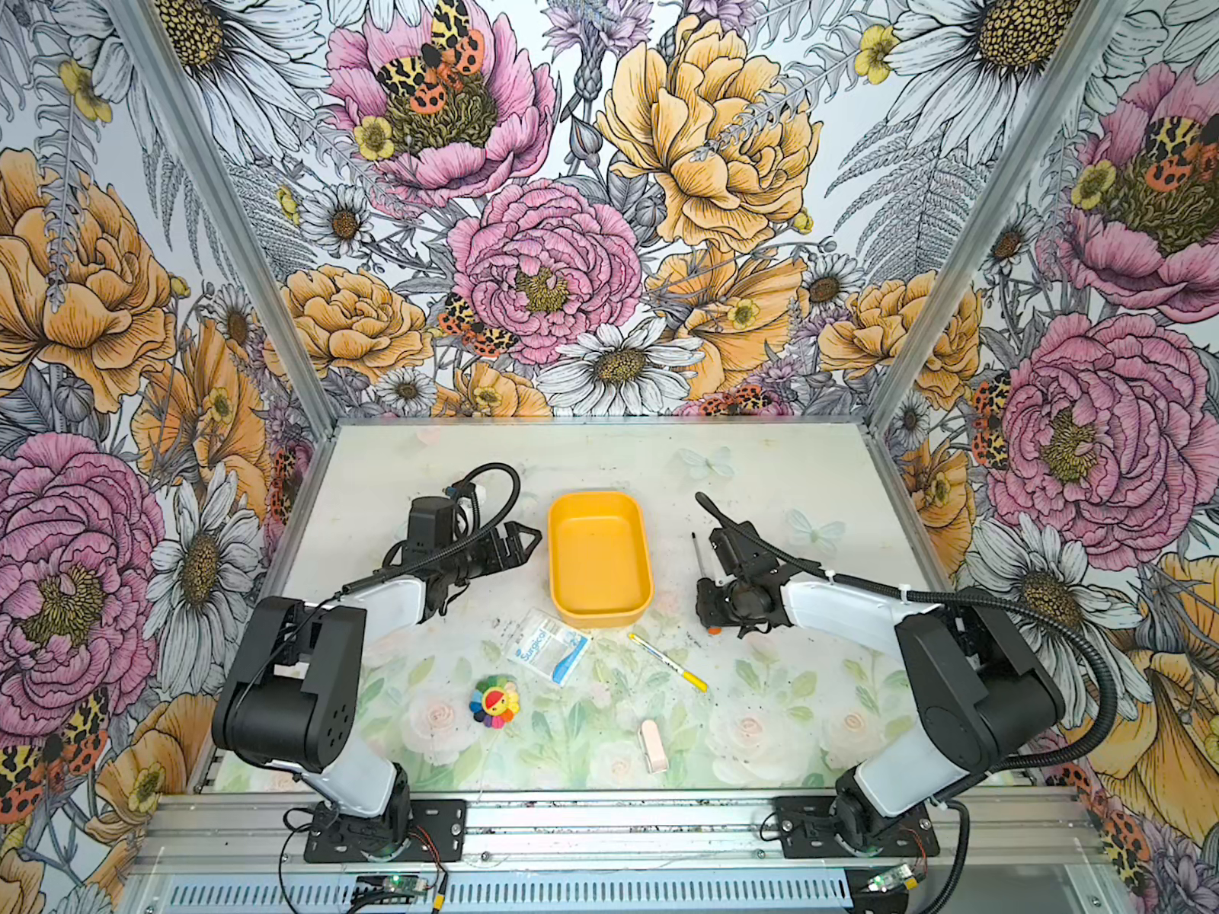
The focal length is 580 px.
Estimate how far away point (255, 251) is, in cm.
96.2
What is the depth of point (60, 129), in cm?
63.2
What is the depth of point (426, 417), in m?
1.278
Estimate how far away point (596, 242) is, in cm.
97.7
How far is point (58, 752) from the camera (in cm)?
63.2
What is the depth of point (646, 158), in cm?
87.8
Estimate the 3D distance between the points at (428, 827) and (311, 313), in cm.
87.6
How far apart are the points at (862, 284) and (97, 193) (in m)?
1.133
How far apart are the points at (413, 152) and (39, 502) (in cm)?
65.6
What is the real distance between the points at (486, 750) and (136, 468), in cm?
59.7
